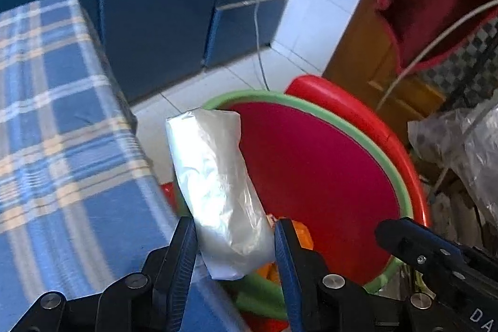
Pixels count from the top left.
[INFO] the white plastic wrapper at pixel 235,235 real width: 3.0 centimetres
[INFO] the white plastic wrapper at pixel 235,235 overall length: 7.2 centimetres
